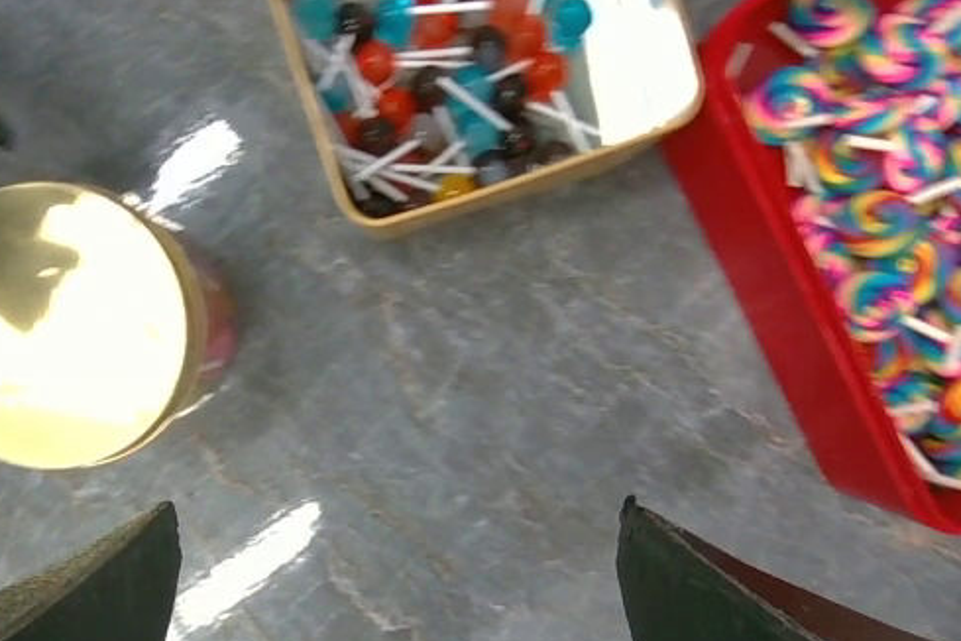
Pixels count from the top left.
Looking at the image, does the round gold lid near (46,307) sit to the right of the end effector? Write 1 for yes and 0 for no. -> 0
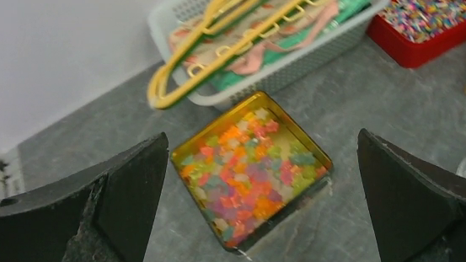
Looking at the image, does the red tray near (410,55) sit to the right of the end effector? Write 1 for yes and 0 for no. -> 1
